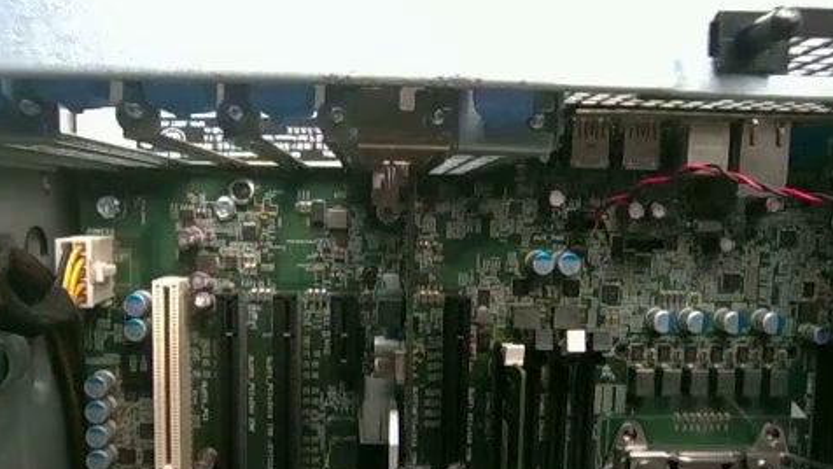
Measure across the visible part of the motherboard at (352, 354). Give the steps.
Real span ≈ 27.3 cm
Edges: (87, 350), (815, 362)
Span in pixels = sqrt((815 - 87)^2 + (362 - 350)^2) = 728 px
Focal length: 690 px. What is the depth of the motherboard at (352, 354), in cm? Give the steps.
Depth = focal length * real span / span in pixels = 690 * 27.3 / 728 = 25.9 cm
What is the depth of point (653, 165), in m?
0.238
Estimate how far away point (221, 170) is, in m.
0.247
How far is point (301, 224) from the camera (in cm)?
25.0
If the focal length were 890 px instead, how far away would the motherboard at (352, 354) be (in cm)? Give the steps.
Depth = focal length * real span / span in pixels = 890 * 27.3 / 728 = 33.4 cm
